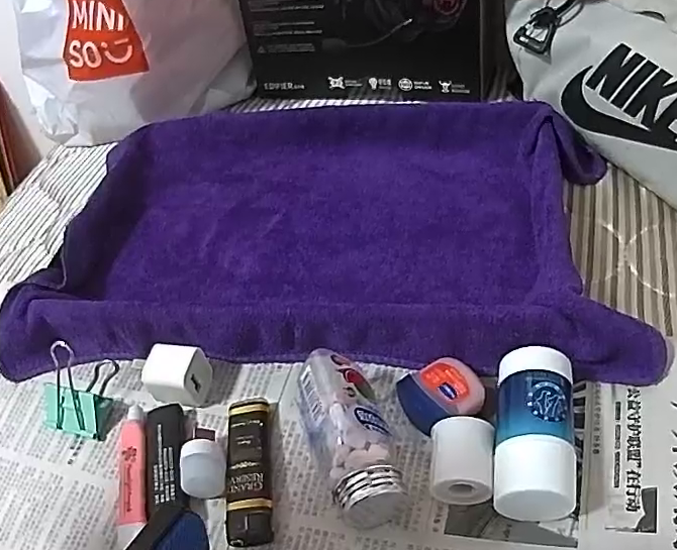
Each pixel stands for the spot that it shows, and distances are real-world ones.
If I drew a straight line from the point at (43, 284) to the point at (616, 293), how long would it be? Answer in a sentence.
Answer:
It comes to 14.3 in.
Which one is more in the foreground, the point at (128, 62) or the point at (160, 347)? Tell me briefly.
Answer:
The point at (160, 347), I think.
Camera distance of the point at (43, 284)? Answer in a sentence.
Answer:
It's roughly 15.1 in from the lens.
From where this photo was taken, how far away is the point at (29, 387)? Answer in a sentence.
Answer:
It's roughly 14.7 in from the lens.
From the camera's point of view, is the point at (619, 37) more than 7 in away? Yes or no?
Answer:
Yes.
